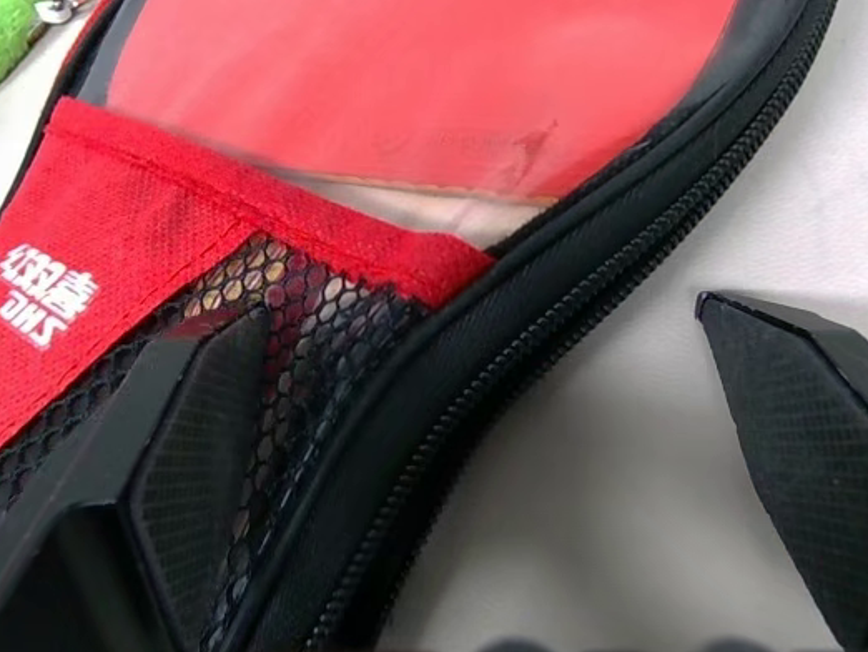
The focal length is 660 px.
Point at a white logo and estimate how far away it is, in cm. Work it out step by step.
Pixel: (49, 295)
Endpoints: (8, 322), (56, 262)
Apparent size = √((56 − 8)² + (322 − 262)²) = 77 px
Physical size ≈ 1.5 cm
Distance = focal length × physical size / apparent size = 660 × 1.5 / 77 = 12.9 cm
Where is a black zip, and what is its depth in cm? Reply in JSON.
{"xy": [551, 336], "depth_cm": 9.6}
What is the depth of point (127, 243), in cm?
12.5
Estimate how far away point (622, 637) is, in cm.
8.9
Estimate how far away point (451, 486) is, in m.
0.09
